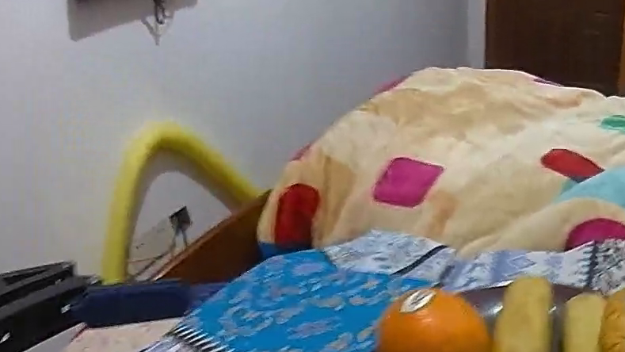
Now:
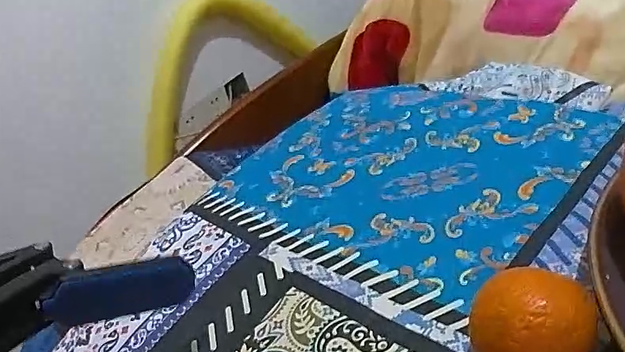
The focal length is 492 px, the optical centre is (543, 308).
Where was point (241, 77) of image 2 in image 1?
[185, 210]
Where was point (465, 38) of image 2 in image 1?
[360, 204]
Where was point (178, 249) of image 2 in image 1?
out of view
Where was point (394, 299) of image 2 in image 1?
out of view
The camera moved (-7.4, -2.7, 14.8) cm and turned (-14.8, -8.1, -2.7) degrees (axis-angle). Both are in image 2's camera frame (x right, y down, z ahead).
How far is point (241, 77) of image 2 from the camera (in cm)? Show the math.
Same point in image 1: (185, 210)
Lens distortion: too large to triangulate
Depth: about 98.8 cm
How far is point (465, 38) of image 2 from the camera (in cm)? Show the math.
Same point in image 1: (360, 204)
Lens distortion: too large to triangulate
Depth: about 47.3 cm
